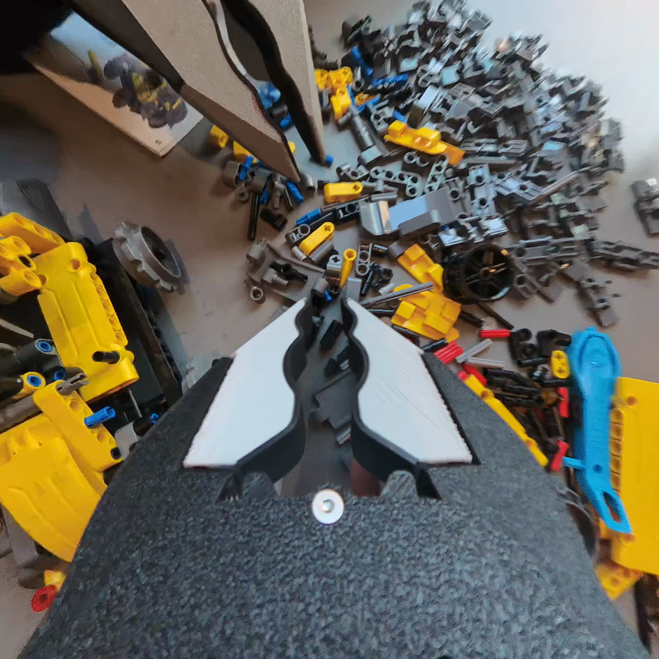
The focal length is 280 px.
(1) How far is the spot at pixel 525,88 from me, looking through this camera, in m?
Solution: The depth is 0.178 m.
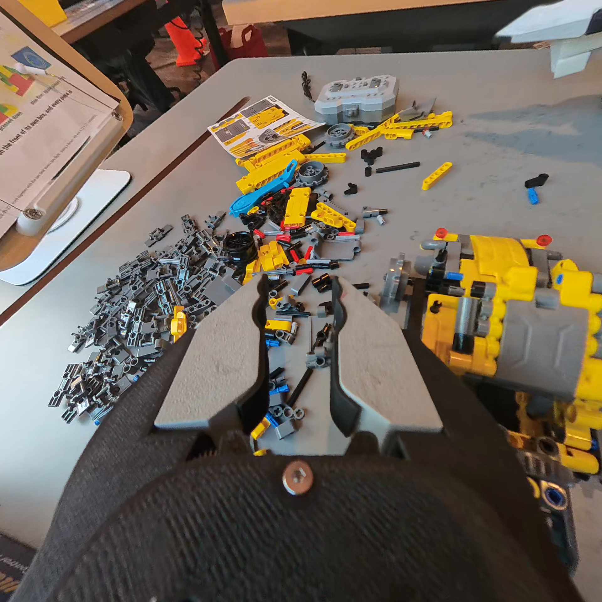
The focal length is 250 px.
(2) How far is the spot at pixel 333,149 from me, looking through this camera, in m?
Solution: The depth is 0.331 m.
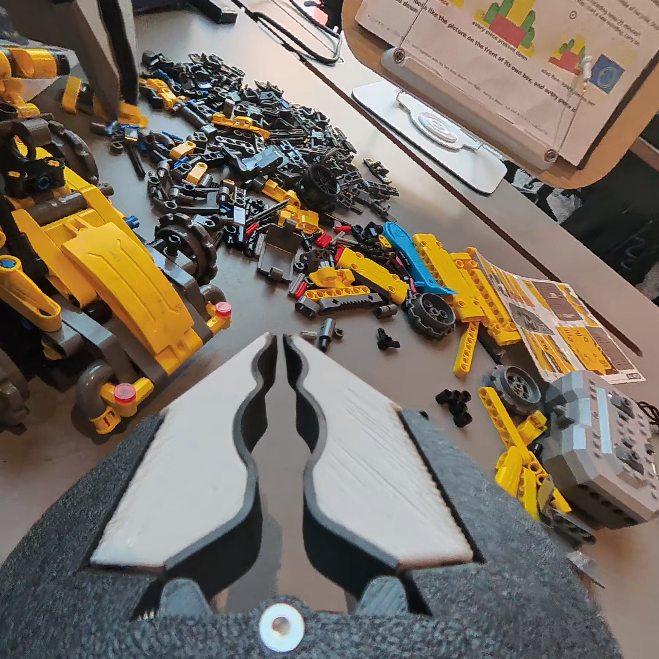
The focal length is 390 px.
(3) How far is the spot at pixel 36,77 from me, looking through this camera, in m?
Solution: The depth is 0.128 m.
